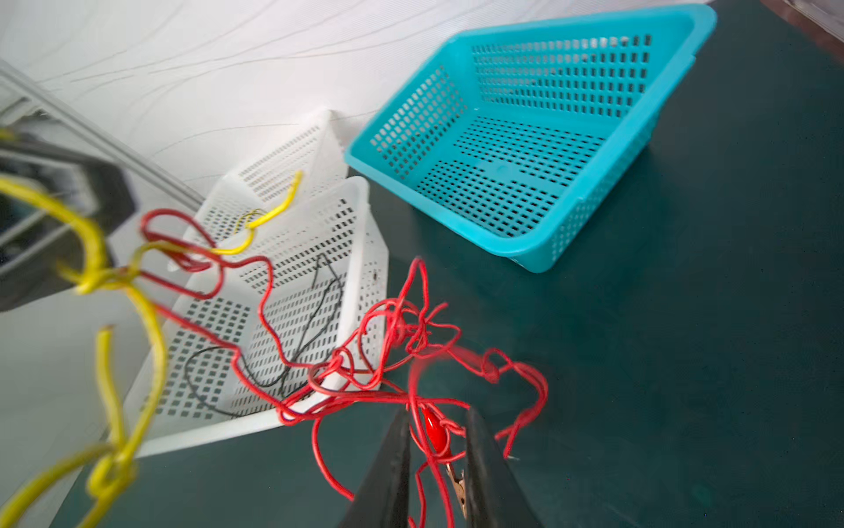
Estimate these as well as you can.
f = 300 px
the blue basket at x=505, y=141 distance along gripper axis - 41 cm.
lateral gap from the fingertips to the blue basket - 11 cm to the right.
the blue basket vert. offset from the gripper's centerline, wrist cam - 3 cm up.
